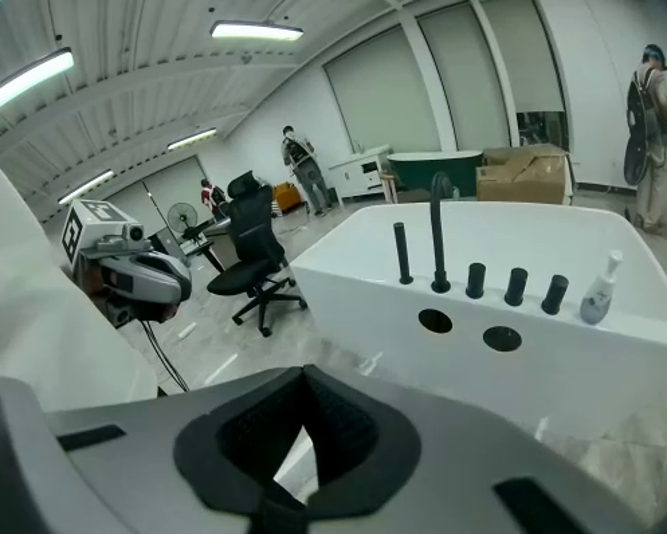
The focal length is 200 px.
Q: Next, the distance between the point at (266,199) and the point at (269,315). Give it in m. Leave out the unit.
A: 0.97
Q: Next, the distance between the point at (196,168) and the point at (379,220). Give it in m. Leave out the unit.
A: 6.08
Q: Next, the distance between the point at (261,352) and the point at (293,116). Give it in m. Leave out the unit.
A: 4.38
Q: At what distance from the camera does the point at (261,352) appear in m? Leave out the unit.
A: 1.30
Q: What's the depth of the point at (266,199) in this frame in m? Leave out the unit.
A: 1.51
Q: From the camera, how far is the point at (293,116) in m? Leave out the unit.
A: 3.57
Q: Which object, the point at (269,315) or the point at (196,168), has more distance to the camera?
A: point at (196,168)
